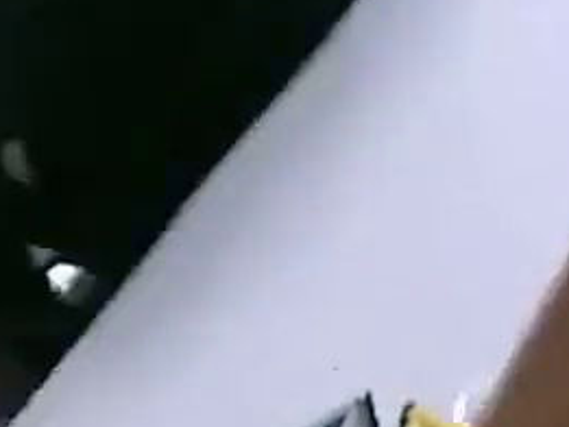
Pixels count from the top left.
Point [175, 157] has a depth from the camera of 71.8 cm.
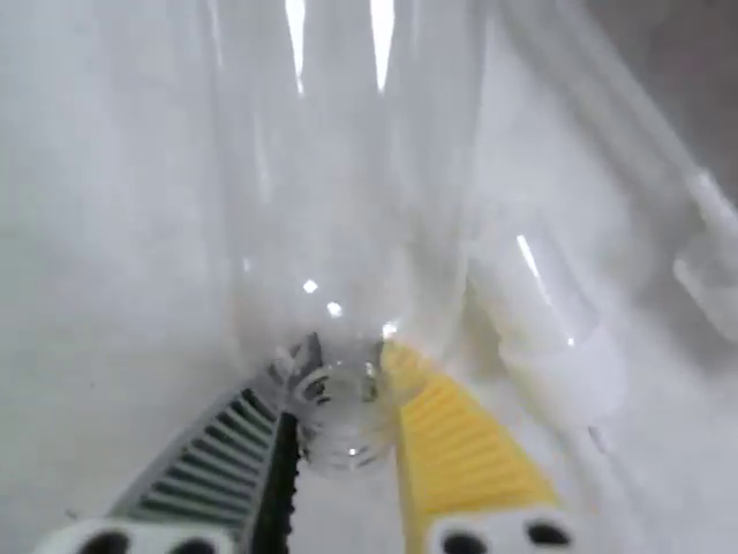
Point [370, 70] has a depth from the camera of 11.1 cm.
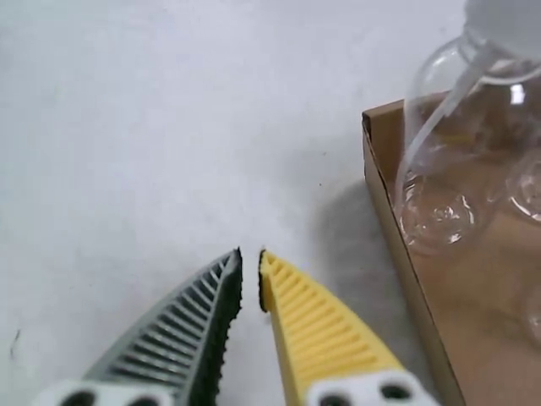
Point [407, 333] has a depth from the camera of 16.7 cm.
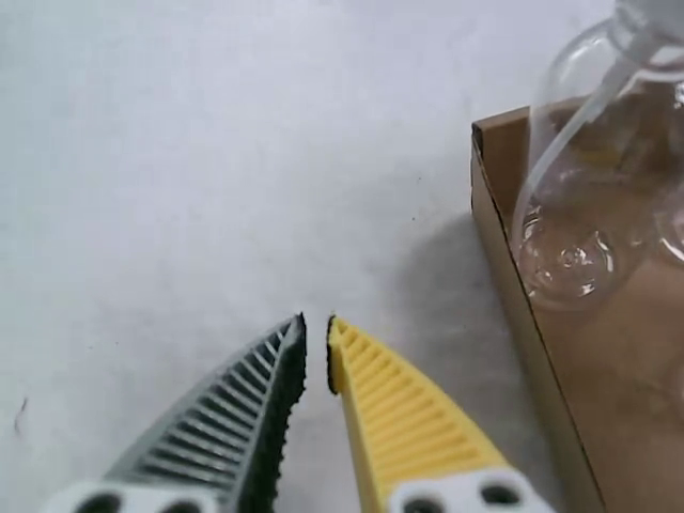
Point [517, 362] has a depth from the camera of 17.1 cm.
